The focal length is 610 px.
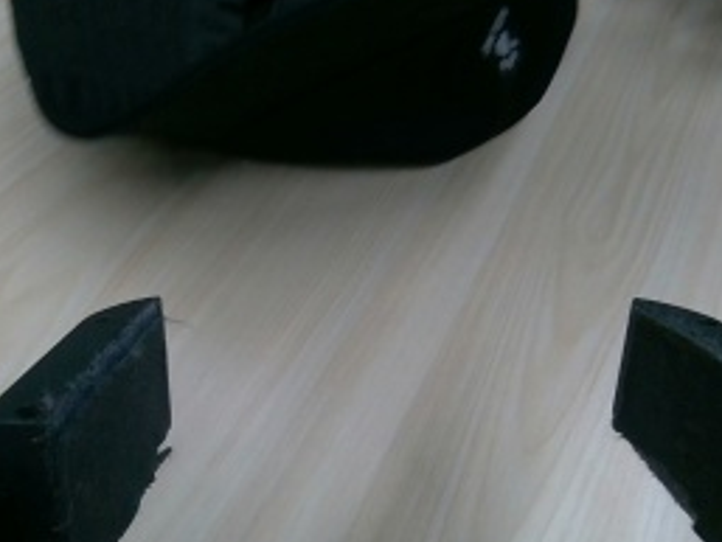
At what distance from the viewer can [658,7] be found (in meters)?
0.354

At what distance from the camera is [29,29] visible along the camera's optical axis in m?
0.218

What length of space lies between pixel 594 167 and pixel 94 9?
0.214m

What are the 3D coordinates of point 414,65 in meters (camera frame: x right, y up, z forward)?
(0.021, 0.083, 0.252)

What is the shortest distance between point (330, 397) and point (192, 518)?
0.180 feet

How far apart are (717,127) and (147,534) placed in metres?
0.293

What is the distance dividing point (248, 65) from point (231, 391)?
4.12 inches

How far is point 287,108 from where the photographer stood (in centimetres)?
24.7

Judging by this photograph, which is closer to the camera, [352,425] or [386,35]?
[352,425]

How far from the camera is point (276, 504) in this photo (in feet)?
0.571

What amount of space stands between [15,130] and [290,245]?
14.1cm

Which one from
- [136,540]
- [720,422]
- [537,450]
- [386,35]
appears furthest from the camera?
[386,35]

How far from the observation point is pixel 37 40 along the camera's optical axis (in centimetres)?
21.6

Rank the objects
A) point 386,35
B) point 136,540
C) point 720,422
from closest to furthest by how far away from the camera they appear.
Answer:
point 720,422 → point 136,540 → point 386,35

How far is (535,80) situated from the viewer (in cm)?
27.7

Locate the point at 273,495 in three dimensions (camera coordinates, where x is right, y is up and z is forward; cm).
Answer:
(-2.6, -6.6, 17.6)

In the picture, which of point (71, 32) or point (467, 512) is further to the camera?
point (71, 32)

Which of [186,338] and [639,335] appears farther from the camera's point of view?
[186,338]

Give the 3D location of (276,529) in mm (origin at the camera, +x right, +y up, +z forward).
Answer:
(-24, -74, 170)

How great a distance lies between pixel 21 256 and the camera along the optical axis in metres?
0.225

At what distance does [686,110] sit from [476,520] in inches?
8.92

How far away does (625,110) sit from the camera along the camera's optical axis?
294 mm

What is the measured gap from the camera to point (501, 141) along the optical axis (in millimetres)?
276
